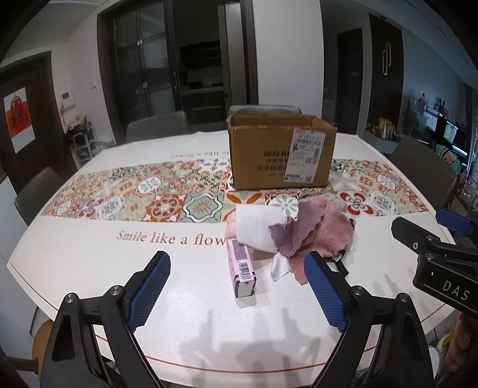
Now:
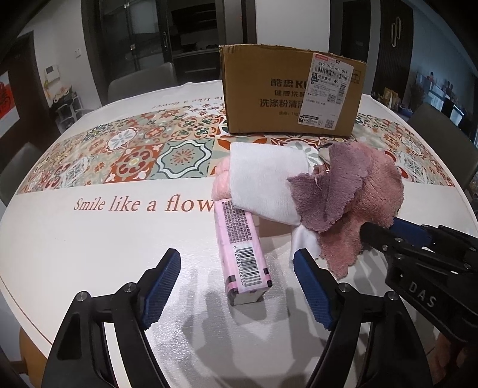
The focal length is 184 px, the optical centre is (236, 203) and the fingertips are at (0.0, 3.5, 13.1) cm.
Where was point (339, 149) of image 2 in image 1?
[303, 205]
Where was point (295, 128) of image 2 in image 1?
[282, 184]
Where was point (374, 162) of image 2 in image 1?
[327, 211]
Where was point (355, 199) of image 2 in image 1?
[312, 236]
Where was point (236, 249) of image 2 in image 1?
[239, 263]
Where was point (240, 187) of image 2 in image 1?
[241, 231]
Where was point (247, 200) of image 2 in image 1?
[245, 238]
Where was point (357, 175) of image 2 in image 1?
[312, 222]
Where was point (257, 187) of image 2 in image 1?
[251, 231]
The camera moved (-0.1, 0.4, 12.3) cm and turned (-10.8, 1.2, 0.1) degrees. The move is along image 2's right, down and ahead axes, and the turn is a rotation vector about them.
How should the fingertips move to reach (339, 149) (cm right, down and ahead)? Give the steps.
Match in image 1: (303, 205)
Lens distortion: too large to triangulate
Depth ≈ 15.8 cm
Right of the camera ≈ 10.3 cm
Down from the camera ≈ -5.4 cm
From the fingertips = (right, down, depth) - fingertips = (10.3, -5.4, 15.8) - (0.0, 3.5, 13.1) = (10.3, -8.9, 2.7) cm
Would closing now pinch that exact spot? no
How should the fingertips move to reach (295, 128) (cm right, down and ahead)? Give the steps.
Match in image 1: (282, 184)
Lens distortion: too large to triangulate
Depth ≈ 27.8 cm
Right of the camera ≈ 9.8 cm
Down from the camera ≈ -12.4 cm
From the fingertips = (right, down, depth) - fingertips = (9.8, -12.4, 27.8) - (0.0, 3.5, 13.1) = (9.8, -15.9, 14.7) cm
Would closing now pinch that exact spot? no
